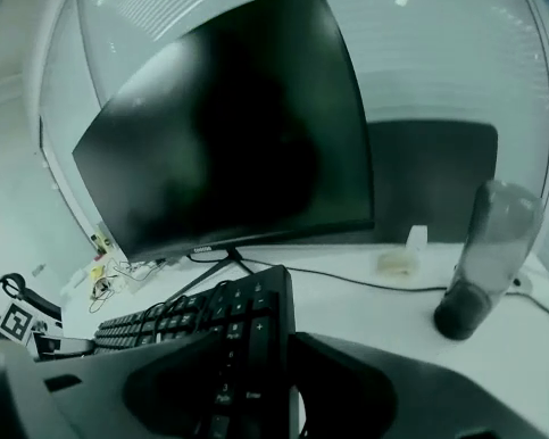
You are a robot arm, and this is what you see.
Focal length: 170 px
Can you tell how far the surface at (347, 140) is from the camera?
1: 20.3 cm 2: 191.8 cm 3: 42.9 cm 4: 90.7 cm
1: 20.3 cm
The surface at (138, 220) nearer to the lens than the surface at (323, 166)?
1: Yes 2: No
2: No
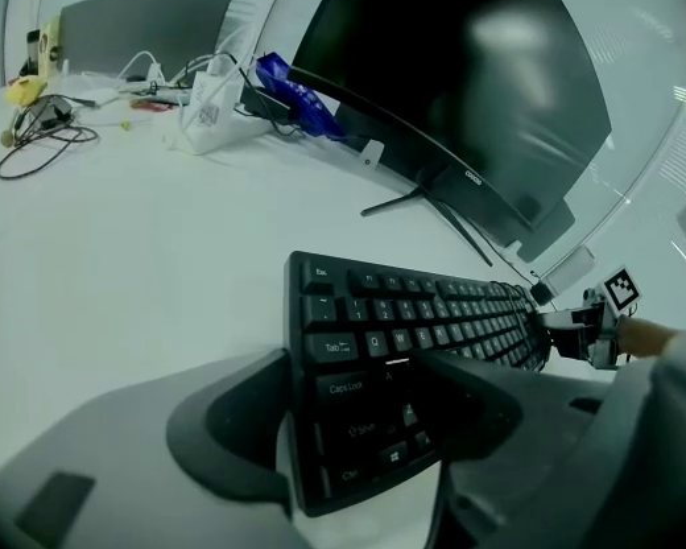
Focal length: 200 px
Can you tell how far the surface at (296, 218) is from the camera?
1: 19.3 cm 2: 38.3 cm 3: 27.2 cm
1: 19.3 cm
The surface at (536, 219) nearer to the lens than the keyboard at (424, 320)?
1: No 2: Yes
1: No
